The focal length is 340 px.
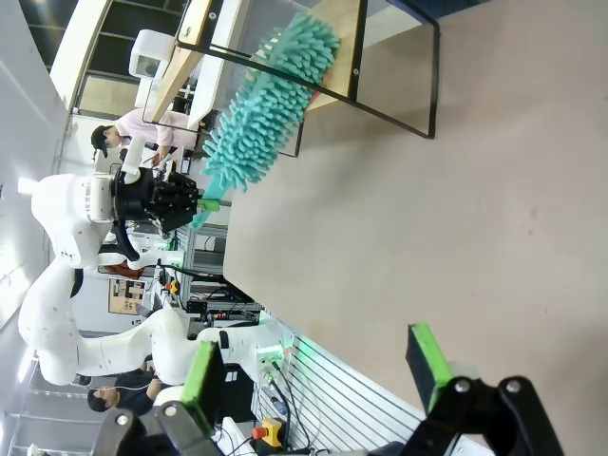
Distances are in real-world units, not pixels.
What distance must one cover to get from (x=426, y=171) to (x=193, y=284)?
2.30 m

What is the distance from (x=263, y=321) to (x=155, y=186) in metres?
0.69

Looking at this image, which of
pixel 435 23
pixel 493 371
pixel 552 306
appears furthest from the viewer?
pixel 435 23

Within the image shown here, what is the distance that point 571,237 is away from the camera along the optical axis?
279 mm

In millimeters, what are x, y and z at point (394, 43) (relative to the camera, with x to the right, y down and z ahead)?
(162, -345, 534)

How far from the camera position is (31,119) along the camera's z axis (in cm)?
268.1

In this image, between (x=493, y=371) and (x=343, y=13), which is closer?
(x=493, y=371)

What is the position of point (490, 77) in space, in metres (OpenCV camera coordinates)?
(0.245, -0.208, 0.372)

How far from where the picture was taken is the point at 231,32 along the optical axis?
154.2cm

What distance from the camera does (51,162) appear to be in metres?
3.66

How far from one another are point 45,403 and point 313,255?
159.04 inches

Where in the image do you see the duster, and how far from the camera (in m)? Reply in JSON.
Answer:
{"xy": [271, 100], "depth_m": 0.432}

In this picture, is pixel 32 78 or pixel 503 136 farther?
pixel 32 78

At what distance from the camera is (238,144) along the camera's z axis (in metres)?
0.47

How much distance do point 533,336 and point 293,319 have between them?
0.52 m

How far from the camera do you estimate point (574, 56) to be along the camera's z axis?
0.27 m

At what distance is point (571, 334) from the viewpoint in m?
0.27

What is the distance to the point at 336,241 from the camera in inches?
24.73
